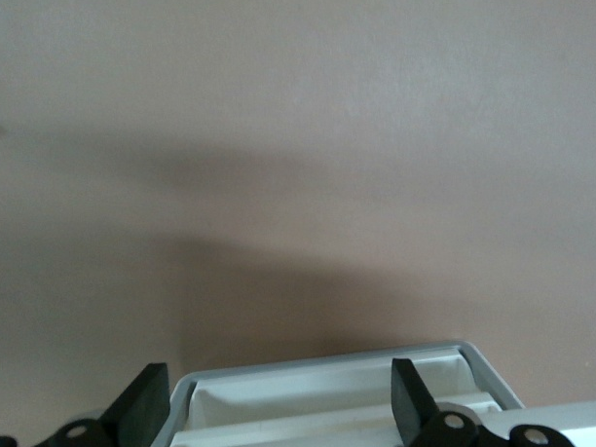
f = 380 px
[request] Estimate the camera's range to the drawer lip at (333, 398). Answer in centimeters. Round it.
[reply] about 34 cm
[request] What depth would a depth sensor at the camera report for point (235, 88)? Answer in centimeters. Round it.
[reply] about 30 cm
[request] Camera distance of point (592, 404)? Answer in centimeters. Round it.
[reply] about 19 cm
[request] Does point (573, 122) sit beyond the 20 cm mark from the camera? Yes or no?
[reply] yes
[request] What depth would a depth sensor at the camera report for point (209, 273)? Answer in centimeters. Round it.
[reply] about 34 cm
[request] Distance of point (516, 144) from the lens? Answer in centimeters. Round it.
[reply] about 32 cm
